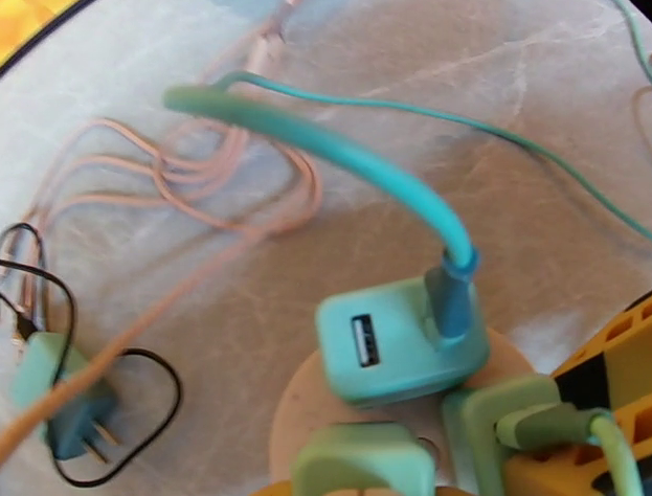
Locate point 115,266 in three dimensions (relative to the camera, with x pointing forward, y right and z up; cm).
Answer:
(19.7, -10.3, -0.7)

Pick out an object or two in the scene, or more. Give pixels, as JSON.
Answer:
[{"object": "olive-green cable", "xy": [555, 426]}, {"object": "black cable", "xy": [72, 312]}]

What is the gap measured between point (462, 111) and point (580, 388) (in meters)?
0.144

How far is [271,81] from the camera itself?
219mm

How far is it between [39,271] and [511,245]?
23.8 cm

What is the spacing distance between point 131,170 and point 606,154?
245mm

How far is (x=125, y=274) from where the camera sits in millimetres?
195

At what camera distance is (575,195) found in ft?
0.592

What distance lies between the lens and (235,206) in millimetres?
198

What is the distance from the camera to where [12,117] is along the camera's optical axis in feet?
0.820

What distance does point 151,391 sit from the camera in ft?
0.579

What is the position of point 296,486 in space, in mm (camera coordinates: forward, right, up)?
(68, -6, -41)

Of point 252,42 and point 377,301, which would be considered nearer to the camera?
point 377,301

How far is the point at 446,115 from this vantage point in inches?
7.85

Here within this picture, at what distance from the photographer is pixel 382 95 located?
8.18 inches

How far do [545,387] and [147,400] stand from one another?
0.161 meters

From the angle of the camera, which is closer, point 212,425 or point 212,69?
point 212,425

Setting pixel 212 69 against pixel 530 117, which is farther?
pixel 212 69
